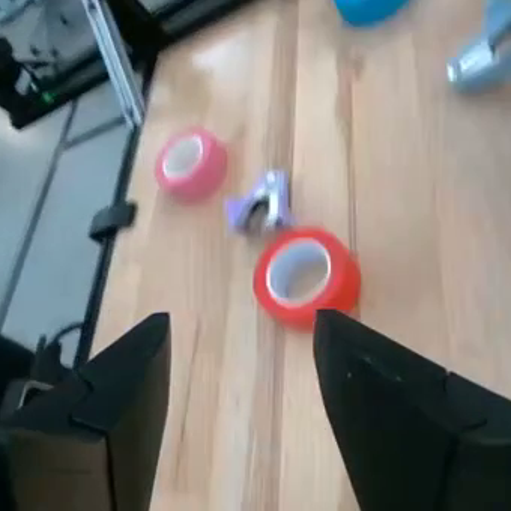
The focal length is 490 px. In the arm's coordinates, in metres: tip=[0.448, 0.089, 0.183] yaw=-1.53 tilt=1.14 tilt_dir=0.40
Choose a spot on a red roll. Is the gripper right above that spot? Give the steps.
Red roll: at (307, 248)
Going straight down, the gripper lands at: (452, 480)
Offset right in the image ≈ -0.038 m
Offset up in the image ≈ 0.131 m
Image right, in the arm's axes = (cos(yaw), sin(yaw)) = (cos(-1.53), sin(-1.53)) = (0.041, -0.999)
Image up, in the arm's axes = (-sin(yaw), cos(yaw)) = (0.999, 0.041)
Move = offset right × image right + offset up × image up = -0.038 × (0.041, -0.999) + 0.131 × (0.999, 0.041) = (0.129, 0.043) m
New position = tip + move = (0.448, 0.089) + (0.129, 0.043) = (0.577, 0.132) m
Distance to move = √(0.129² + 0.043²) = 0.136 m
Lined up (within 0.02 m)? 0.136 ≥ 0.02, so no
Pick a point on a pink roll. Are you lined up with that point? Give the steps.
Pink roll: at (190, 163)
Going straight down, the gripper lands at: (452, 480)
Offset right in the image ≈ -0.125 m
Offset up in the image ≈ 0.258 m
Image right, in the arm's axes = (cos(yaw), sin(yaw)) = (cos(-1.53), sin(-1.53)) = (0.041, -0.999)
Image up, in the arm's axes = (-sin(yaw), cos(yaw)) = (0.999, 0.041)
Move = offset right × image right + offset up × image up = -0.125 × (0.041, -0.999) + 0.258 × (0.999, 0.041) = (0.253, 0.135) m
New position = tip + move = (0.448, 0.089) + (0.253, 0.135) = (0.701, 0.224) m
Distance to move = √(0.253² + 0.135²) = 0.287 m
Lined up (within 0.02 m)? 0.287 ≥ 0.02, so no
